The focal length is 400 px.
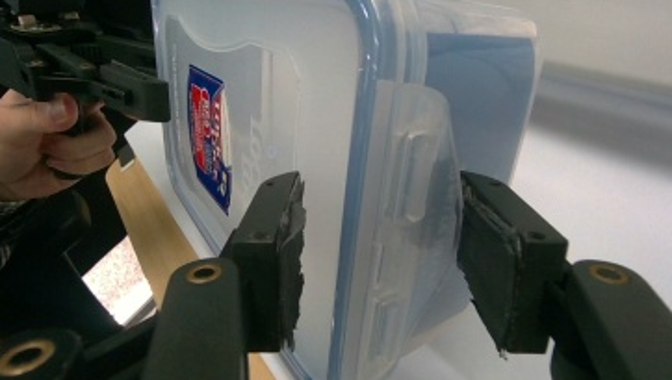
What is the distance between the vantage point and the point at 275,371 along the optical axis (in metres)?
0.23

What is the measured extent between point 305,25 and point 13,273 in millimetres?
441

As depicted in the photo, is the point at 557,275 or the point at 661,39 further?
the point at 661,39

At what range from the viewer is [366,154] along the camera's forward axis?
83mm

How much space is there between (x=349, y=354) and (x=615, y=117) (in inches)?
8.26

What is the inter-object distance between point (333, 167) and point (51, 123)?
0.22 m

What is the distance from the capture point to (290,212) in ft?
0.28

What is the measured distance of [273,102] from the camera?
130 millimetres

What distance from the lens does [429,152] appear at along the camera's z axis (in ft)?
0.29

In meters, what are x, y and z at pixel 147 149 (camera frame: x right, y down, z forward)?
(-0.216, -0.047, 0.465)

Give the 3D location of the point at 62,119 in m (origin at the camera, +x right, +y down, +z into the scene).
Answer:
(-0.159, -0.041, 0.236)

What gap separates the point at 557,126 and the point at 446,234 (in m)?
0.17

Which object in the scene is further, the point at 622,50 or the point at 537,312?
the point at 622,50

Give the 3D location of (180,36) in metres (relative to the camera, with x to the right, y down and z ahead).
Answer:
(-0.078, -0.078, 0.203)

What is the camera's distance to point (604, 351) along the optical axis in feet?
0.18

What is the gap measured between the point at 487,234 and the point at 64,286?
0.48 metres

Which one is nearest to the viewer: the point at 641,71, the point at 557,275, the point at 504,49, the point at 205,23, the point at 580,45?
the point at 557,275

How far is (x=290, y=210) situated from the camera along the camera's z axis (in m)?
0.09

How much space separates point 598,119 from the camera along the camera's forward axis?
8.81 inches

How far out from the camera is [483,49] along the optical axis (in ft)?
0.32

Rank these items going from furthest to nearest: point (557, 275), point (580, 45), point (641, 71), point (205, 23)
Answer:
point (580, 45), point (641, 71), point (205, 23), point (557, 275)

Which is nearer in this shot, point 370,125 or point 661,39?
point 370,125
